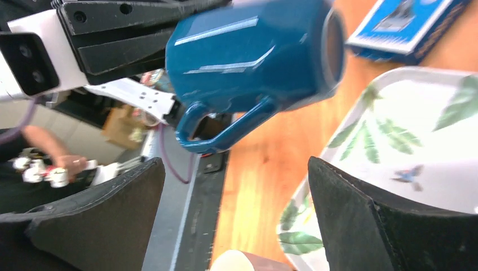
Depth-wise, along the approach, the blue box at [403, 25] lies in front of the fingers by 25.2 centimeters.
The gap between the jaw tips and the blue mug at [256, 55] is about 6.6 centimeters.
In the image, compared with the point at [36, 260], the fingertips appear higher.
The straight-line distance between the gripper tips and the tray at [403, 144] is 25.8 centimeters.
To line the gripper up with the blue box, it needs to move 24.0 centimeters to the right.
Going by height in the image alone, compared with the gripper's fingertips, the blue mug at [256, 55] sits higher.
